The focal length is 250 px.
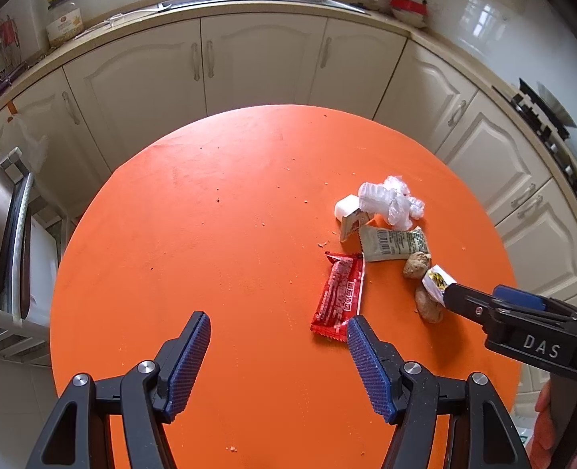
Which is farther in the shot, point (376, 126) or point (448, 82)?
point (448, 82)

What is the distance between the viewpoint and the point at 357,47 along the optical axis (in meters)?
0.768

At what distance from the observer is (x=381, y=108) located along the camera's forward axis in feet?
3.697

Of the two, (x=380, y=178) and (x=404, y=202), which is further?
(x=380, y=178)

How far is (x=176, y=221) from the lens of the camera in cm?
23.7

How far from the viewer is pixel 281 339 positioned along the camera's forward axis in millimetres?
199

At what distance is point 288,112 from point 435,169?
0.800ft

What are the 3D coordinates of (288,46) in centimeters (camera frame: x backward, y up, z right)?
(-69.6, 66.0, 0.8)

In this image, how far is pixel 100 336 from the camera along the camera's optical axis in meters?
0.170

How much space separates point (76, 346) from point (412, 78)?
131.6 centimetres

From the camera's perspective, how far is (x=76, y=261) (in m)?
0.198

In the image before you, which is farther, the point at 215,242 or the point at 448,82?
the point at 448,82

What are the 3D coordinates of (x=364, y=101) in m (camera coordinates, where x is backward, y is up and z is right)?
(-1.081, 0.664, 0.380)

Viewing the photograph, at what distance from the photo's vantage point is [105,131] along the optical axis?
2.160 feet

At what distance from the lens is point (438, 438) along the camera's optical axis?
0.160 m

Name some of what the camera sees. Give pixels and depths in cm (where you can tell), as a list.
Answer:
- stove (544, 118)
- small box (347, 214): 23.1 cm
- pale green wrapper (394, 244): 24.1 cm
- round orange table (237, 222): 24.5 cm
- rack (16, 246)
- red wrapper (339, 296): 20.9 cm

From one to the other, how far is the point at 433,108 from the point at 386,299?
39.76 inches

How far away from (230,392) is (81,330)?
16.0 centimetres
